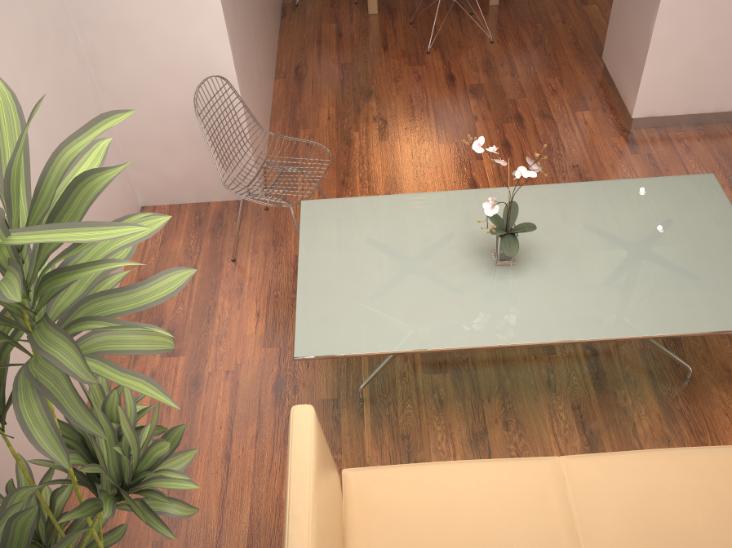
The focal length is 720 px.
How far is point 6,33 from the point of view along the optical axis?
2885 millimetres

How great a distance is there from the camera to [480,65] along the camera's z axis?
5238 mm

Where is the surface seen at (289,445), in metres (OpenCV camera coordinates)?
(-0.23, 0.51, 2.10)

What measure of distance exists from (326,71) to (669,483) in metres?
3.88

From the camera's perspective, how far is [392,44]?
554 centimetres

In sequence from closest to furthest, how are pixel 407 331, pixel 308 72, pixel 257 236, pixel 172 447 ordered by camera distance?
1. pixel 172 447
2. pixel 407 331
3. pixel 257 236
4. pixel 308 72

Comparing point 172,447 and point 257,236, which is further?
point 257,236

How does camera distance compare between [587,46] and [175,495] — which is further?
[587,46]

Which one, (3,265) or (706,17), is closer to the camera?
(3,265)

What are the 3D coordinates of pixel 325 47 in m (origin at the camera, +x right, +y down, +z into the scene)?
(-0.30, -1.67, 5.56)

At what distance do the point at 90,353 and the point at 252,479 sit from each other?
5.01 ft

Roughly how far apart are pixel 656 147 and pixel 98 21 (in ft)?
10.4

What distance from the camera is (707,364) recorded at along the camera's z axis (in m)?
3.21

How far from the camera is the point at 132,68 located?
371cm

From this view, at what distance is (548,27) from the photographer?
558 cm

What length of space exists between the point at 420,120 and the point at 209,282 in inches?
72.9

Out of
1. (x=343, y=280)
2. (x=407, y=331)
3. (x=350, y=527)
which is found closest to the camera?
(x=350, y=527)

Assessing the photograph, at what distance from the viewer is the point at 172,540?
8.98 feet

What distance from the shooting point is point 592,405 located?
3.08m

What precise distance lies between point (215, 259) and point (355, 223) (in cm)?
107

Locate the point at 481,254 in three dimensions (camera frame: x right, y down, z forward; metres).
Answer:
(0.48, -0.08, 3.00)

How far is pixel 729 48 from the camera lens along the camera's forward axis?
4.20 meters

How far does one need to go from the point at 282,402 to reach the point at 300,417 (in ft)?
3.46
